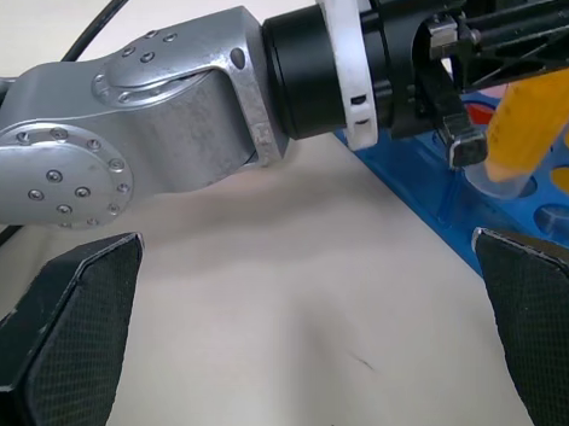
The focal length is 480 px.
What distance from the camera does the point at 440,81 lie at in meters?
0.153

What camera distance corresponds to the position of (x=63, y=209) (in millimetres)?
171

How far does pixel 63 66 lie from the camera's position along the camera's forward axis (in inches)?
6.71

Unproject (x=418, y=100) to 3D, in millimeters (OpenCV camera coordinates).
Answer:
(44, -37, 161)

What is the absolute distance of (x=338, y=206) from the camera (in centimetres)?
27.7

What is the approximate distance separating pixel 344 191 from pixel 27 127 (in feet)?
0.599

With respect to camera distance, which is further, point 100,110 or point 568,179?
point 568,179

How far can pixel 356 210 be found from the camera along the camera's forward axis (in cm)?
27.7

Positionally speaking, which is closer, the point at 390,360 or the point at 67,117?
the point at 67,117

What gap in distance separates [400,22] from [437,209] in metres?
0.133

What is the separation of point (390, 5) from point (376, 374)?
0.140 meters

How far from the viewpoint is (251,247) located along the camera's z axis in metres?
0.247

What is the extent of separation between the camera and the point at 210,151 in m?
0.165

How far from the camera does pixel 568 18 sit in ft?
0.465

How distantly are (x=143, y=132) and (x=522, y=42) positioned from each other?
4.72 inches

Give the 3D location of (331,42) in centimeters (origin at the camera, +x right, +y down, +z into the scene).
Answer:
(1.5, -5.4, 15.2)

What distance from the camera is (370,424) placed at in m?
0.182

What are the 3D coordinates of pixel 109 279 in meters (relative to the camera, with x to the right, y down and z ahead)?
(-0.030, 0.012, 0.081)

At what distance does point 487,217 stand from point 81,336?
21.0 centimetres

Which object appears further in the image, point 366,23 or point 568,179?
point 568,179
